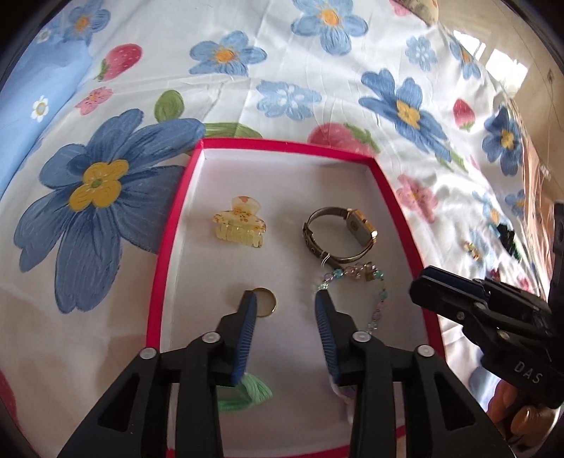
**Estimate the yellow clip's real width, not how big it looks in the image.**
Roughly 0.040 metres.

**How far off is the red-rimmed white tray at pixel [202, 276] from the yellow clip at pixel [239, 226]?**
Roughly 0.049 metres.

